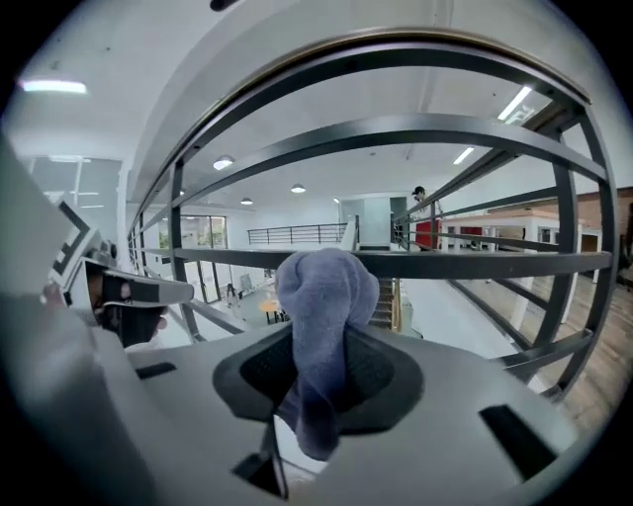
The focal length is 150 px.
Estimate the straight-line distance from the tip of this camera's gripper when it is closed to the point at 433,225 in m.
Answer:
1.78

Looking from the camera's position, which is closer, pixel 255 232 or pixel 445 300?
pixel 445 300

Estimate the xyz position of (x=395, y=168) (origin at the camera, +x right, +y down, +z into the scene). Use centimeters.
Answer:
(309.1, -322.6, 517.8)

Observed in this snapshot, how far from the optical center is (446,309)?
86.7 cm

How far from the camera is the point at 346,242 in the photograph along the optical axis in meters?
4.40

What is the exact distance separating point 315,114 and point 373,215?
5.57 metres

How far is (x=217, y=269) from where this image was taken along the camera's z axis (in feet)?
22.91

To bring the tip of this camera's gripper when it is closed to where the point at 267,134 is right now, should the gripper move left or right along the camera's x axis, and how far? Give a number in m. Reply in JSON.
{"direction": "left", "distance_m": 1.456}

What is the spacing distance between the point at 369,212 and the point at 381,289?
14.890ft

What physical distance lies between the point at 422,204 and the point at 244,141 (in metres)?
4.88

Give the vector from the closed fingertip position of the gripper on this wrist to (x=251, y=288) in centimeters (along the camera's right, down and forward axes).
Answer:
(-404.7, 235.0, 847.5)

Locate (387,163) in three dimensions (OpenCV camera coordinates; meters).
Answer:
(2.797, -3.453, 5.243)

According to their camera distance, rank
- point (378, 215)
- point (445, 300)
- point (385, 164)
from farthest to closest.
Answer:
1. point (378, 215)
2. point (385, 164)
3. point (445, 300)

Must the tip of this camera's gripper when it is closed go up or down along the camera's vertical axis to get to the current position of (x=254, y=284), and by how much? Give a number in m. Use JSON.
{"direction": "down", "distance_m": 2.177}

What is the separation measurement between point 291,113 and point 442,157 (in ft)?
18.07

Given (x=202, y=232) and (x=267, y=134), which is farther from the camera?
(x=202, y=232)

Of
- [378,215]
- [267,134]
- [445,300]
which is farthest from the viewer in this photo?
[378,215]

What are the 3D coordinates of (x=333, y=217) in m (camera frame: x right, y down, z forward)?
(0.748, -1.460, 6.889)

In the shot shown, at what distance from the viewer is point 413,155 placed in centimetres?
452.7

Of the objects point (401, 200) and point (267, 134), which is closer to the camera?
point (267, 134)

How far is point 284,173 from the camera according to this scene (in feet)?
20.48

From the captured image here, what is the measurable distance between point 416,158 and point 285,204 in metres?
6.42

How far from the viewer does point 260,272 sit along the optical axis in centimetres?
955.2

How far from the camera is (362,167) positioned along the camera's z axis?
556.8 centimetres

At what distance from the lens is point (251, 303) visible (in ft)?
23.02

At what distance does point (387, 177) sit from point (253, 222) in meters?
7.49

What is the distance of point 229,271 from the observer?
753.0cm
